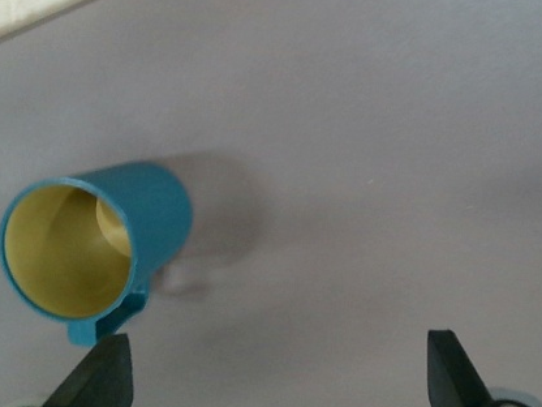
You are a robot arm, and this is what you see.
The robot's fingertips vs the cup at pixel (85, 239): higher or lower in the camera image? Lower.
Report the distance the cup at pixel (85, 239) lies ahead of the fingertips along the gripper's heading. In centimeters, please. 19.1 cm.
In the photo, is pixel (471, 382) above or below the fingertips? Below.
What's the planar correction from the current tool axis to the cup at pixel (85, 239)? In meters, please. Left by 0.149 m and down by 0.020 m.
